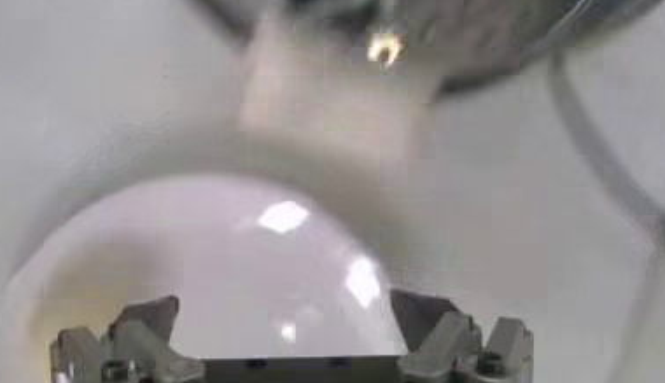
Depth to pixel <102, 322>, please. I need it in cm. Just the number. 41.2
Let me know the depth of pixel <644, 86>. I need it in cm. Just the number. 51.3
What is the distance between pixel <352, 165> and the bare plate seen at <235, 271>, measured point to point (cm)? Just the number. 12.4
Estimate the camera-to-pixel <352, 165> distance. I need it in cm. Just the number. 46.2
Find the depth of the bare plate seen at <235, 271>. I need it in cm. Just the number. 43.4
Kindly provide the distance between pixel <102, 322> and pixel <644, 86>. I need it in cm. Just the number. 48.1
